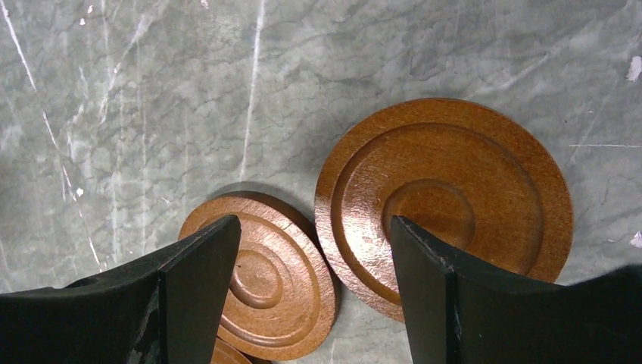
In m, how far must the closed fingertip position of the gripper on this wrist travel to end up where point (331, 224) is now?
0.017

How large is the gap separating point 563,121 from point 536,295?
111 mm

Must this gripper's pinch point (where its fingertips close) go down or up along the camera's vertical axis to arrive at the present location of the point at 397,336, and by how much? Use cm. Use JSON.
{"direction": "down", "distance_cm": 6.8}

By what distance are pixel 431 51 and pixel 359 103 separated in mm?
38

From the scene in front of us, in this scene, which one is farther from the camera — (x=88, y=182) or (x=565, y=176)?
(x=88, y=182)

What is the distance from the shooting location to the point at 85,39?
0.203 meters

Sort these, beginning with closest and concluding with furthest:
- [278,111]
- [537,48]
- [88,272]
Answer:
[537,48]
[278,111]
[88,272]

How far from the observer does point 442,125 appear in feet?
0.446

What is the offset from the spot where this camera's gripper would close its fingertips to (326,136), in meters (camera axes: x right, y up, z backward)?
(0.006, 0.041, -0.016)

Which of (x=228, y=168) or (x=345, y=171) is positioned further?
(x=228, y=168)

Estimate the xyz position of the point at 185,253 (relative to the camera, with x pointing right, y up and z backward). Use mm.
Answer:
(-42, -21, -96)

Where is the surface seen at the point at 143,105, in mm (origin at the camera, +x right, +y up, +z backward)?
(-113, 46, -201)

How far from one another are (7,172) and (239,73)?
252 mm

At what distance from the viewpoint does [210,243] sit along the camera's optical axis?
0.113 m

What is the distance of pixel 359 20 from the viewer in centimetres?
14.4

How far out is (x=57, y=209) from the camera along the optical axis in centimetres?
26.4

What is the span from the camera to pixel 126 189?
0.228 m

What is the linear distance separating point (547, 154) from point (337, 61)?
0.314 ft

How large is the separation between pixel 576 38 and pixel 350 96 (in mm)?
89

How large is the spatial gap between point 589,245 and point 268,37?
172mm

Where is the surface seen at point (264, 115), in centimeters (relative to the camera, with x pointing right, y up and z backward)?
(-3.3, 3.4, -17.4)

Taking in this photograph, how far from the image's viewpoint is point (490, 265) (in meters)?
0.087

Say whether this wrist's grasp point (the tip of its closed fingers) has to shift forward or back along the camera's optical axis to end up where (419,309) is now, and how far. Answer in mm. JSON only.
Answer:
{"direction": "back", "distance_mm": 47}

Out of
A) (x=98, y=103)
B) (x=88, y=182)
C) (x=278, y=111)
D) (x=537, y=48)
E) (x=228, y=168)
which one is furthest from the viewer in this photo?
(x=88, y=182)

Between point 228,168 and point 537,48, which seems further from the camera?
point 228,168

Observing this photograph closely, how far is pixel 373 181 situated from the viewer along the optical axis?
152 millimetres

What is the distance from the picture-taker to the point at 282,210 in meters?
0.176
